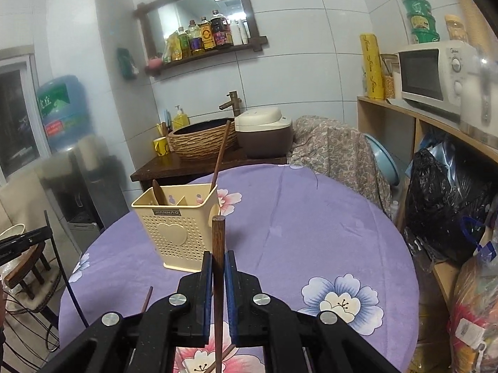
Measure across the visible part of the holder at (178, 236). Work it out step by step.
Real size: about 16.5 cm
Edge pixels: (174, 185), (179, 270)
Size in pixels = sqrt((179 - 174)^2 + (270 - 185)^2) = 85 px
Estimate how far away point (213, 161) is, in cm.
96.8
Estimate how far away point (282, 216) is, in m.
0.487
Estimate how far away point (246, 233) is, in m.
0.466
